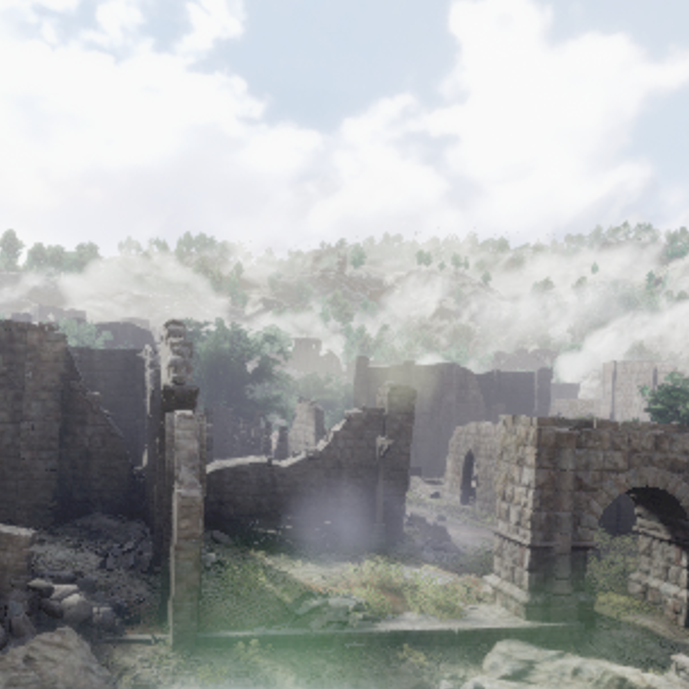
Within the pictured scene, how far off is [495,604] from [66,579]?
1277 cm

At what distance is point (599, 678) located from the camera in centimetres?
1638

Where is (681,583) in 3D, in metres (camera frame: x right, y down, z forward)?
(10.94, 7.85, 22.23)

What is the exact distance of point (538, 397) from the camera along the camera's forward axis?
253 feet

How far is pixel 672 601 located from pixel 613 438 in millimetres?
5974

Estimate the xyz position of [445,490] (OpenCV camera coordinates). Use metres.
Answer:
(7.40, 10.94, 51.44)

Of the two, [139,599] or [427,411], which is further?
[427,411]

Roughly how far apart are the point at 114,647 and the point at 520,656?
33.8 feet

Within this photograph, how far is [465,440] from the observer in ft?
162

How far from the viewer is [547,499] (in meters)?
21.1

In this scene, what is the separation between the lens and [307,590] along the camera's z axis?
21405 millimetres

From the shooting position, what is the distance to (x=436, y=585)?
23.2 meters

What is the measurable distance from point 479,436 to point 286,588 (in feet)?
94.3

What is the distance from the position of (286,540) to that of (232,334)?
118ft

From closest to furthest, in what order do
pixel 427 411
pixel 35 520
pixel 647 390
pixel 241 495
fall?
pixel 35 520, pixel 241 495, pixel 647 390, pixel 427 411

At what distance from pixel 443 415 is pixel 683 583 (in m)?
51.7

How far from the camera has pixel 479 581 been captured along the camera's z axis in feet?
80.3

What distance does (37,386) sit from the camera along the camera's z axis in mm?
26834

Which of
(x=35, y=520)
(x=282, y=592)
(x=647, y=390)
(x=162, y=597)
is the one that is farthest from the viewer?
(x=647, y=390)

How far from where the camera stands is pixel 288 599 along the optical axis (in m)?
20.6

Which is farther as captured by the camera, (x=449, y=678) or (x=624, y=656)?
(x=624, y=656)

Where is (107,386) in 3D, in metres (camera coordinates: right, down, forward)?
(-11.86, 2.43, 37.12)

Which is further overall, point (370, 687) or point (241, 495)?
point (241, 495)
